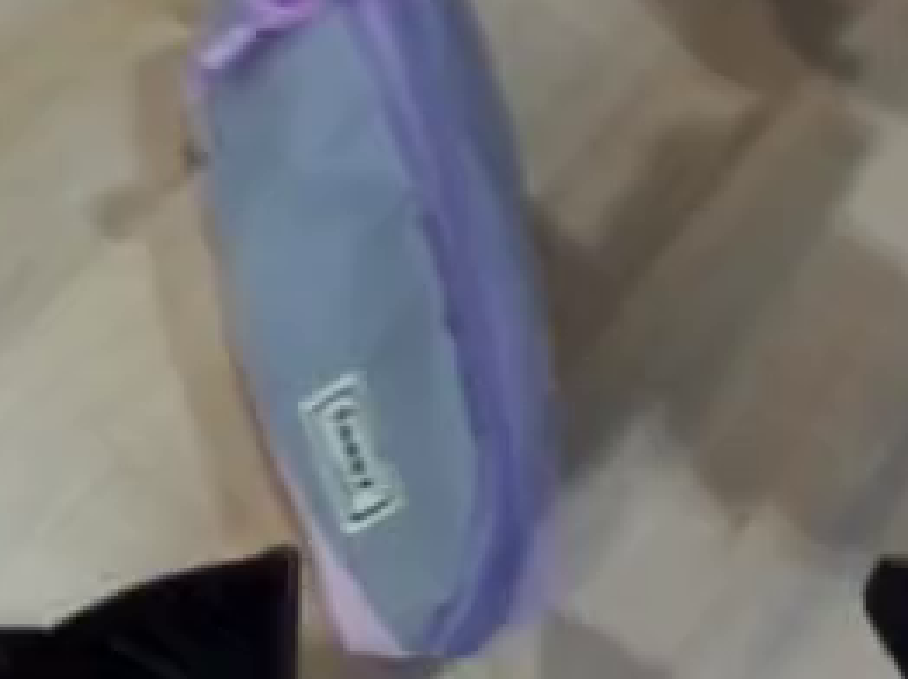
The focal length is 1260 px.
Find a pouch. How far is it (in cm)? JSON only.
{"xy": [369, 299], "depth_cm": 32.4}
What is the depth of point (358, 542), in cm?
33.8
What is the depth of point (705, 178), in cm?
43.4
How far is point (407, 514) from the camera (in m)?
0.324
